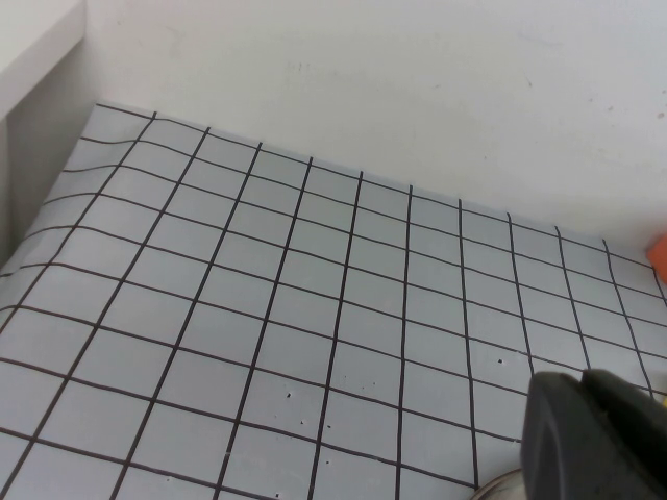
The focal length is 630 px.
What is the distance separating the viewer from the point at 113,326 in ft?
1.173

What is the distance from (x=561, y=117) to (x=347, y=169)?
0.571 ft

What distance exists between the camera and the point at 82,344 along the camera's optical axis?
34.5 centimetres

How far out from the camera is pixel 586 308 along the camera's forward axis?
0.502 metres

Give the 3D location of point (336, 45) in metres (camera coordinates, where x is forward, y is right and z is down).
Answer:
(0.470, 0.005, -0.162)

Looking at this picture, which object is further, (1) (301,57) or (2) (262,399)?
(1) (301,57)

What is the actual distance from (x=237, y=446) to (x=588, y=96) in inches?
14.39

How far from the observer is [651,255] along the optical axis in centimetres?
58.1

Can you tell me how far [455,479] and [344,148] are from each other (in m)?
0.284

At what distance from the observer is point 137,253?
0.402m

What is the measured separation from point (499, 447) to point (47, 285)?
280mm

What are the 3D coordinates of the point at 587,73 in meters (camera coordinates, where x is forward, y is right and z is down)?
(0.472, 0.190, -0.141)

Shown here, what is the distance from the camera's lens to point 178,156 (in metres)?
0.487

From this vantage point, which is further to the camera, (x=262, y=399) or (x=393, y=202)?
(x=393, y=202)

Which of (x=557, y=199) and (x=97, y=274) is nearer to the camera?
(x=97, y=274)

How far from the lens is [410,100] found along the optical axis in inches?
19.50

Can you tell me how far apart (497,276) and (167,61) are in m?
0.305

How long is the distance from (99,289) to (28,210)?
0.809 ft

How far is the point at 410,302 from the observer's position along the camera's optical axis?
1.460ft

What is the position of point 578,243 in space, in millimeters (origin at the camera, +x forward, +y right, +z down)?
(571, 223, -19)

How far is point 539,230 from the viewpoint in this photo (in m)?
0.566
